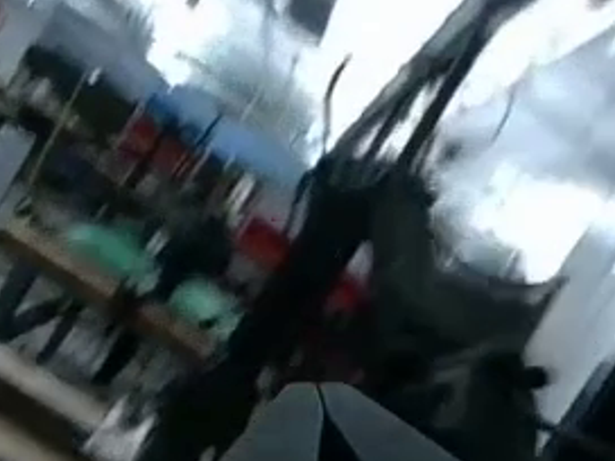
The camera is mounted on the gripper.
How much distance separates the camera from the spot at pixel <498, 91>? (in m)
4.60 meters
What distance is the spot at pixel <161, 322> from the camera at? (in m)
1.74 meters
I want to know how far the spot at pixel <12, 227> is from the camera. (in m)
1.76 meters
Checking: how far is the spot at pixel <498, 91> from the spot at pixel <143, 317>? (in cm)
341 centimeters
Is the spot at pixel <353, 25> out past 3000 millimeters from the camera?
yes
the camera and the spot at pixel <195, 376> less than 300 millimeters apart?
no
